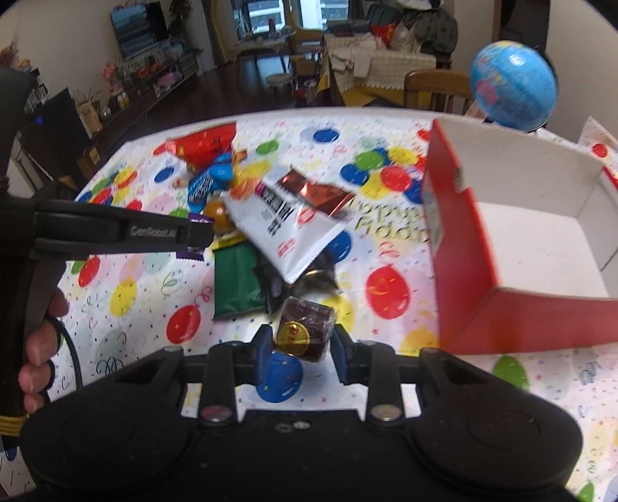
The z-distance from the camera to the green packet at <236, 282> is eleven inches.
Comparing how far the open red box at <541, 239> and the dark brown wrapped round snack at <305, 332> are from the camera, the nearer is the dark brown wrapped round snack.
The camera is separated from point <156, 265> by twelve inches.
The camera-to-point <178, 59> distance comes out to one hundred thirteen inches.
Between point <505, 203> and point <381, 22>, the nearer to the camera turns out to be point <505, 203>.
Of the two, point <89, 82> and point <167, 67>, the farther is point <167, 67>.
